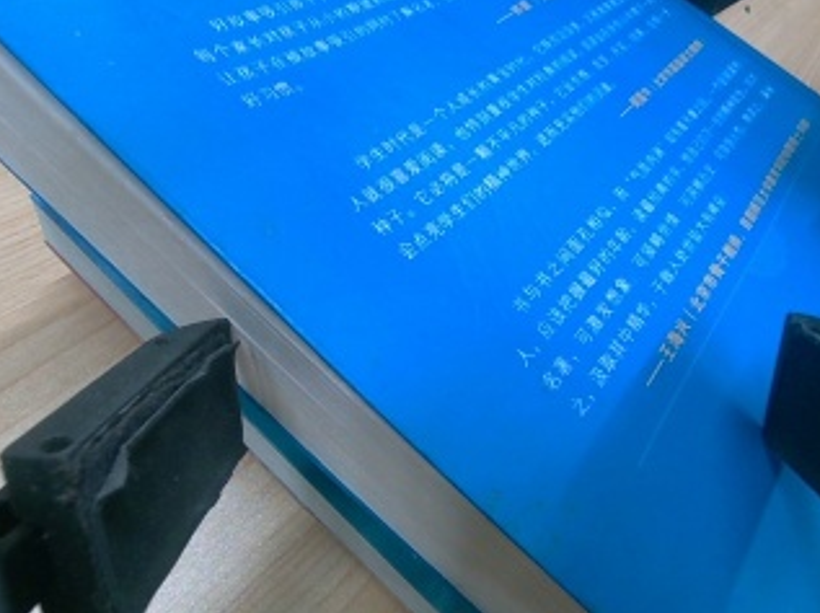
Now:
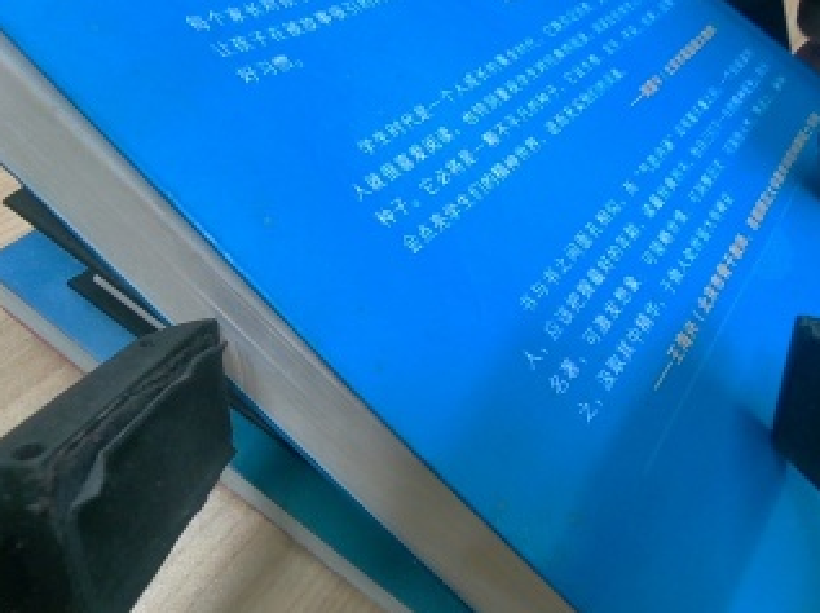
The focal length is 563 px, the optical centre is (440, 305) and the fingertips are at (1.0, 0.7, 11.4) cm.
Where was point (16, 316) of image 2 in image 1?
[78, 273]
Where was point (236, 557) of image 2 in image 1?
[266, 540]
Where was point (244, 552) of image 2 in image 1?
[273, 535]
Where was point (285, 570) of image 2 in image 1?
[309, 554]
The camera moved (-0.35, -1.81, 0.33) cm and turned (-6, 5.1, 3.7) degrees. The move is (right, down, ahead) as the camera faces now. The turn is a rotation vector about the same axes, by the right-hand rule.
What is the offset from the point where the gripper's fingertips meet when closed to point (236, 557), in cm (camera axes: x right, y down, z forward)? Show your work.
In image 1: (266, 540)
Lens distortion: small
With the camera's turn undone = (266, 540) rotated by (6, -5.1, -3.7) degrees = (231, 491)
Disparity in y = 491 - 557 = -66 px
Pixels from centre = 491 - 305 = 186 px
Depth = (focal length * move down - pixels from centre * move ahead) / disparity = (563 * (-1.81) - 186 * 0.33) / (-66) = (-1019.03 - 61.38) / (-66) = -1080.41 / (-66) = 16.4 cm
Right of the camera = (x - centre x) * depth / focal length = (236 - 440) * 16.4 / 563 = -5.9 cm
Down from the camera = (y - centre y) * depth / focal length = (557 - 305) * 16.4 / 563 = 7.3 cm
Offset = (right, down, depth) - fingertips = (-5.9, 7.3, 16.4) - (1.0, 0.7, 11.4) = (-6.9, 6.6, 5.0) cm
Between the fingers? no
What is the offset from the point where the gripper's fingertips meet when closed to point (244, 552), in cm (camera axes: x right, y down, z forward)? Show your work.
In image 1: (273, 535)
Lens distortion: small
With the camera's turn undone = (273, 535) rotated by (6, -5.1, -3.7) degrees = (238, 486)
Disparity in y = 486 - 552 = -66 px
Pixels from centre = 486 - 305 = 181 px
Depth = (focal length * move down - pixels from centre * move ahead) / disparity = (563 * (-1.81) - 181 * 0.33) / (-66) = (-1019.03 - 59.73) / (-66) = -1078.76 / (-66) = 16.3 cm
Right of the camera = (x - centre x) * depth / focal length = (244 - 440) * 16.3 / 563 = -5.7 cm
Down from the camera = (y - centre y) * depth / focal length = (552 - 305) * 16.3 / 563 = 7.2 cm
Offset = (right, down, depth) - fingertips = (-5.7, 7.2, 16.3) - (1.0, 0.7, 11.4) = (-6.7, 6.5, 4.9) cm
Between the fingers? no
